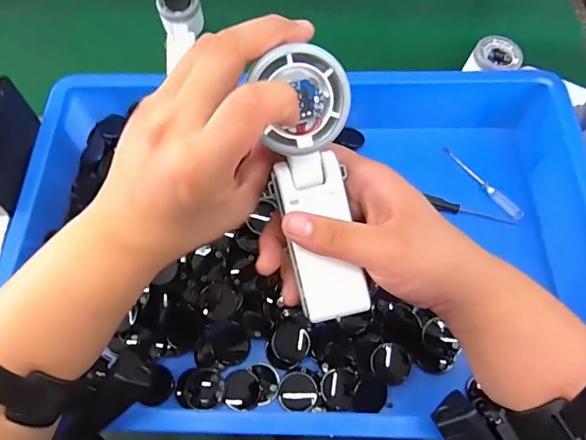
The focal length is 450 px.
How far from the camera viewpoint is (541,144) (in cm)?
53.1

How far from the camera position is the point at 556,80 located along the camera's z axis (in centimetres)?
51.8

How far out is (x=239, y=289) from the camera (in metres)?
0.457

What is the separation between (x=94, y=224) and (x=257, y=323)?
223 mm

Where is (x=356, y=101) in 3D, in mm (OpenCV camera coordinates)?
(74, -139, 559)

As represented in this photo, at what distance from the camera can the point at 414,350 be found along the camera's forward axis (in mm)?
438

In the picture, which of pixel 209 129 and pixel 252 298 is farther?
pixel 252 298

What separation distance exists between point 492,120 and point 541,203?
0.114m

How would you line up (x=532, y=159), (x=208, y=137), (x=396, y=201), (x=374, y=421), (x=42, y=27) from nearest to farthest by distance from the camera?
(x=208, y=137)
(x=396, y=201)
(x=374, y=421)
(x=532, y=159)
(x=42, y=27)

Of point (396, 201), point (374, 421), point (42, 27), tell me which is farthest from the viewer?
point (42, 27)

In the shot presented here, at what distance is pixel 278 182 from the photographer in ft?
0.932

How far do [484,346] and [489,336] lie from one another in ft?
0.033

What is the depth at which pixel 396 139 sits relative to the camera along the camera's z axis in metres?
0.570

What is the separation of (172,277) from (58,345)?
17.4 cm

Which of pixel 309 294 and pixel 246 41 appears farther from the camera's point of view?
pixel 309 294

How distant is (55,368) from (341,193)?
210 millimetres

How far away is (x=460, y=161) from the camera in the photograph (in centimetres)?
56.2

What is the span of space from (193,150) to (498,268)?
0.193 m

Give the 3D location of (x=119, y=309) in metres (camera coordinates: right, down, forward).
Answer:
(-0.115, 0.060, 0.292)

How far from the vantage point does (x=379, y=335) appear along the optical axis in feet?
1.456

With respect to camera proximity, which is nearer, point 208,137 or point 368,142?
point 208,137

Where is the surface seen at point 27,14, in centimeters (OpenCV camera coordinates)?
(-45.4, -34.7, 78.0)

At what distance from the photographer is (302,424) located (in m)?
0.358
